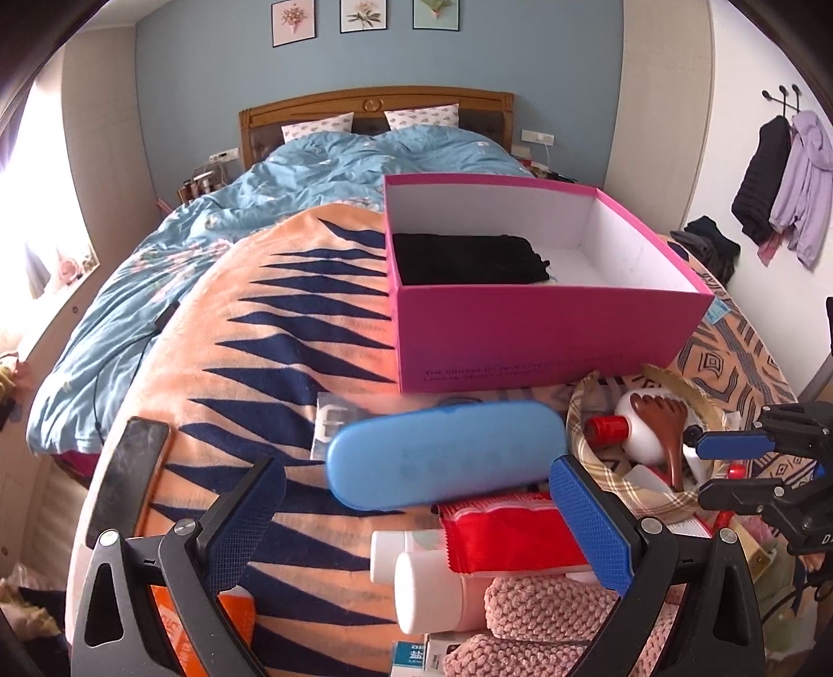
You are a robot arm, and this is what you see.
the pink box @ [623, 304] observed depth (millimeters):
193
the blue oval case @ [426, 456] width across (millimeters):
55
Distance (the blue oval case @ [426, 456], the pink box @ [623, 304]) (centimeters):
17.2
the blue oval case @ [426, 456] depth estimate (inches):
6.9
